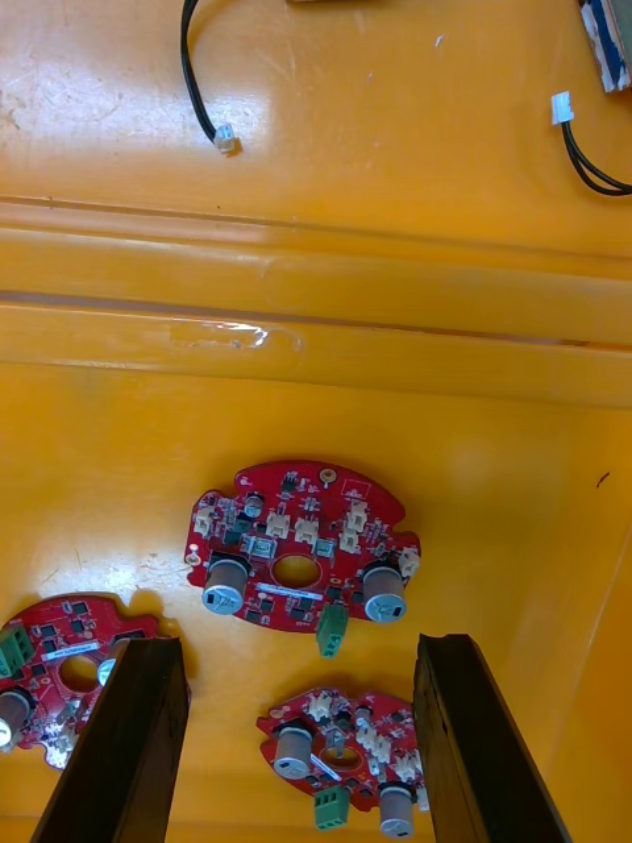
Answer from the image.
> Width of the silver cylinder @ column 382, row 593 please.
0.6 inches.
